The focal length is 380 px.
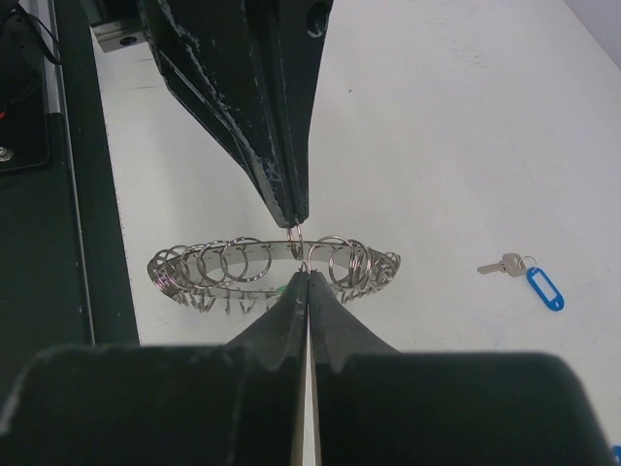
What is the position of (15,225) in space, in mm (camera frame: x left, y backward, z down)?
(254, -320, -10)

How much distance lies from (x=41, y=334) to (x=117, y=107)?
0.765ft

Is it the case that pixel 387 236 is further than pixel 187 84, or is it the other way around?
pixel 387 236

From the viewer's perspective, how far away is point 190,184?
367 mm

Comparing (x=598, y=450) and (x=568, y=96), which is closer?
(x=598, y=450)

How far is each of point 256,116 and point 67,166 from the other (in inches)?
12.54

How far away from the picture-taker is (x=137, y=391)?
31mm

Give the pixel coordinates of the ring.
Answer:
[251, 261]

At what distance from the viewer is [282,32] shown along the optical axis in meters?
0.103

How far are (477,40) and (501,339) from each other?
1.370ft

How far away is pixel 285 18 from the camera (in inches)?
3.97

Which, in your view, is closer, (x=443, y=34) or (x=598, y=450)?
(x=598, y=450)

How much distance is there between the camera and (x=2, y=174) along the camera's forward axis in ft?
1.100

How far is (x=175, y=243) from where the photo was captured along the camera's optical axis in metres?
0.342

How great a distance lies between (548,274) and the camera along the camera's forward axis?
390 millimetres

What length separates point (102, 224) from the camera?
1.115 ft

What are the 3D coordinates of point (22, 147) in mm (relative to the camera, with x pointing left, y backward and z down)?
(267, -346, -84)

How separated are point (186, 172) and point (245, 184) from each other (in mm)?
59
